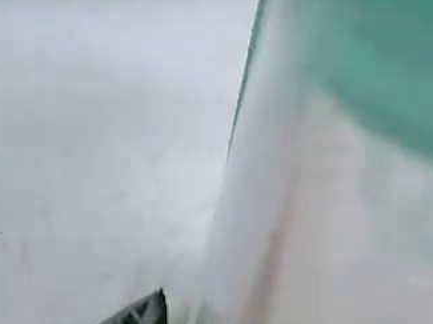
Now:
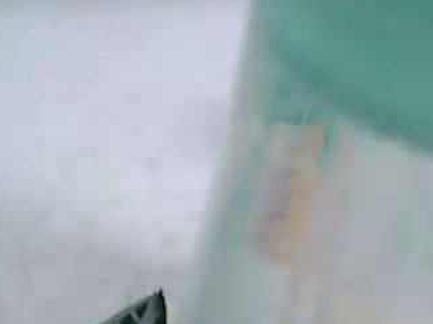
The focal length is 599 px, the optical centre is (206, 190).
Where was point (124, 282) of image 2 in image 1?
[127, 278]
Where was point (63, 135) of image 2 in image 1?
[64, 130]
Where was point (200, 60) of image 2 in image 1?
[203, 54]
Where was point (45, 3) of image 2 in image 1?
out of view
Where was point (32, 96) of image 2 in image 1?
[33, 91]
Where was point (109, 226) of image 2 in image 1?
[112, 222]
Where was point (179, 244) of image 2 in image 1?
[182, 241]
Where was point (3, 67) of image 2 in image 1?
[4, 61]
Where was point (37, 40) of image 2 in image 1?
[39, 34]
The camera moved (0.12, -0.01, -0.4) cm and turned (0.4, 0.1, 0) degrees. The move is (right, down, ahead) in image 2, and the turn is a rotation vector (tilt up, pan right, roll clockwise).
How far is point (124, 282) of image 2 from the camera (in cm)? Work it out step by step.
In image 1: (127, 278)
Lens distortion: small
With the camera's turn undone = (127, 278) rotated by (-0.4, -0.1, 0) degrees = (126, 282)
Shift in x = 126 - 124 = 2 px, too small to triangulate
Estimated depth ~ 25.9 cm
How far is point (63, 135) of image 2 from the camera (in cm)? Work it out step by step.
In image 1: (64, 130)
Lens distortion: small
With the camera's turn undone = (64, 130) rotated by (-0.4, -0.1, 0) degrees = (63, 134)
Shift in y = 134 - 135 = -1 px, too small to triangulate
Estimated depth ~ 31.7 cm
